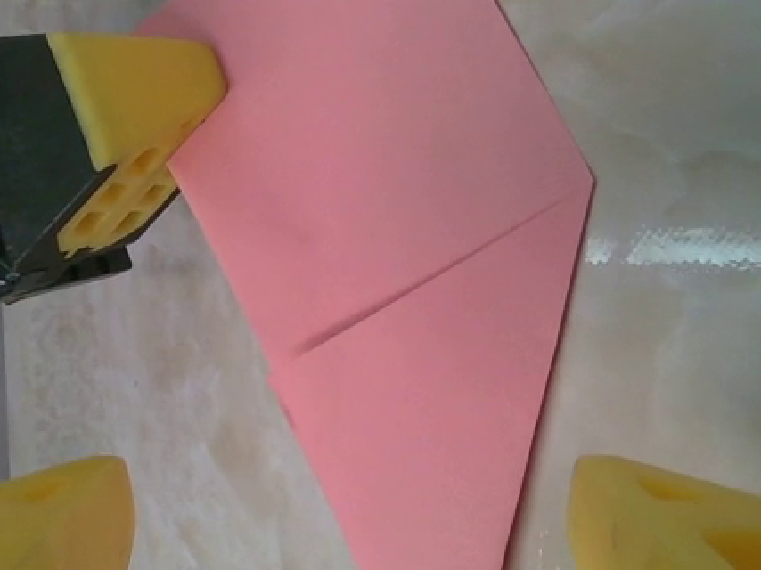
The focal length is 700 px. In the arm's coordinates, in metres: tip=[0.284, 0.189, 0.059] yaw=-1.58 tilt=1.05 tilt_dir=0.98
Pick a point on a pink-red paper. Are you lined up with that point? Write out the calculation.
Pink-red paper: at (385, 180)
Spot straight below the gripper: (589, 433)
Offset right in the image: about -0.045 m
Offset up in the image: about 0.048 m
Image right, in the arm's axes = (cos(yaw), sin(yaw)) = (cos(-1.58), sin(-1.58)) = (-0.009, -1.000)
Image up, in the arm's axes = (-sin(yaw), cos(yaw)) = (1.000, -0.009)
Move = offset right * image right + offset up * image up = -0.045 * (-0.009, -1.000) + 0.048 * (1.000, -0.009) = (0.048, 0.045) m
New position = tip + move = (0.284, 0.189) + (0.048, 0.045) = (0.332, 0.234) m
Length of the move = sqrt(0.048^2 + 0.045^2) = 0.066 m
Lined up (within 0.02 m)? 0.066 >= 0.02, so no
